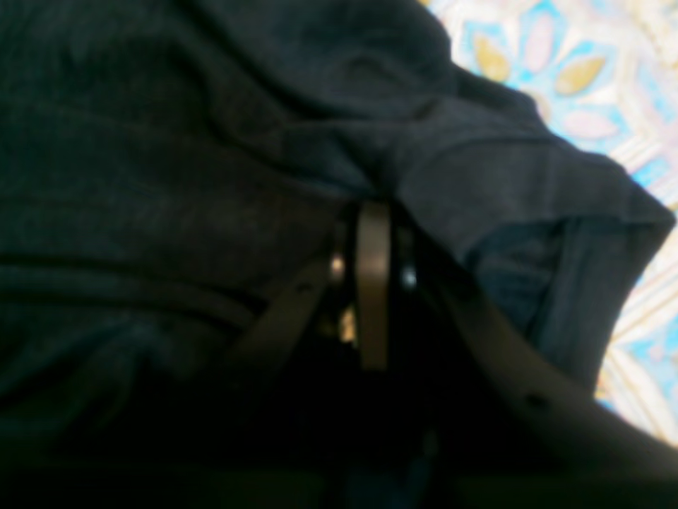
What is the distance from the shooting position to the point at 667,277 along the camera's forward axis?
11.1 centimetres

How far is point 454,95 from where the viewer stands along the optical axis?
4.50 inches

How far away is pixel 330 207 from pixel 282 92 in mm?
37

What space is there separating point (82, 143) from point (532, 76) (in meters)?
0.145

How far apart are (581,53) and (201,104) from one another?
0.124m

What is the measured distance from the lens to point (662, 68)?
0.118 metres

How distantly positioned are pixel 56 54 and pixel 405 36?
110 millimetres

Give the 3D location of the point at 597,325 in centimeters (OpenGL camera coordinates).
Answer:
(7.3, -2.0, -10.1)

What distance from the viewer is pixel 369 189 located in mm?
110

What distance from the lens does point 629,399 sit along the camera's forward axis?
0.108 metres

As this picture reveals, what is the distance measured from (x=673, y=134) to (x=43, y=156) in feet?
0.656

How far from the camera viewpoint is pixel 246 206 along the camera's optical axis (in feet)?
0.376

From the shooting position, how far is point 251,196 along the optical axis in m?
0.115

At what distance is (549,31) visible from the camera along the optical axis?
0.123 metres

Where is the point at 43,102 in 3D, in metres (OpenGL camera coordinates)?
(-0.093, 0.048, -0.132)

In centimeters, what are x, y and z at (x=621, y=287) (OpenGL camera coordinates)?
(8.3, -1.0, -10.5)

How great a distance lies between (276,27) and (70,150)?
0.074 metres

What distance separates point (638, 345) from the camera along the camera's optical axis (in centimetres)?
11.0
